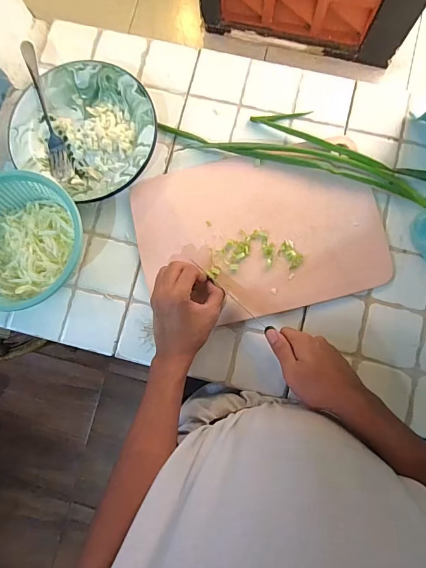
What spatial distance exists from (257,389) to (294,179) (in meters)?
0.308

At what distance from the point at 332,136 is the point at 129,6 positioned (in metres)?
1.707

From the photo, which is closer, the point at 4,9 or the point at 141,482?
the point at 141,482

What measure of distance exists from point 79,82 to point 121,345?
40.2cm

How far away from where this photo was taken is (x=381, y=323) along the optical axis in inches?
20.88

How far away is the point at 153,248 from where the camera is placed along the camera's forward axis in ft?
1.781

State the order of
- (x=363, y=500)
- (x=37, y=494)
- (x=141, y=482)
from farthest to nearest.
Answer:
(x=37, y=494) → (x=141, y=482) → (x=363, y=500)

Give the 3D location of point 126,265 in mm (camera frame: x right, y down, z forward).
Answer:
(-128, -27, 551)

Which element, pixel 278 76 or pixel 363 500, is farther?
pixel 278 76

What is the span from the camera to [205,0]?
141.7 cm

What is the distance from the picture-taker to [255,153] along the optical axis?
1.819 ft

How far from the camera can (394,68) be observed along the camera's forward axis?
59.54 inches

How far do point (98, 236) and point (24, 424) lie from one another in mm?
1216

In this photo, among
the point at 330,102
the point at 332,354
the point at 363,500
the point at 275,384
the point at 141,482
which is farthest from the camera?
the point at 330,102

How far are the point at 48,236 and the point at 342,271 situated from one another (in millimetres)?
415

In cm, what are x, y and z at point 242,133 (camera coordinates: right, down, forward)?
(4.5, -23.0, 56.7)

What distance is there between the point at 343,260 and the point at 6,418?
1.453 metres

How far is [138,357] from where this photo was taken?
1.756 feet

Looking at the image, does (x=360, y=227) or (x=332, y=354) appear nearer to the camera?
(x=332, y=354)

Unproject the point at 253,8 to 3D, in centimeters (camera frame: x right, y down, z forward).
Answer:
(15.5, -106.0, 143.3)

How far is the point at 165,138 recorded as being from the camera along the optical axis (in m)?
0.572

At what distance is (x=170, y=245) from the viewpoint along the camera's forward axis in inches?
21.33

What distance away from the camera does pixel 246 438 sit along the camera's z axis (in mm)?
366
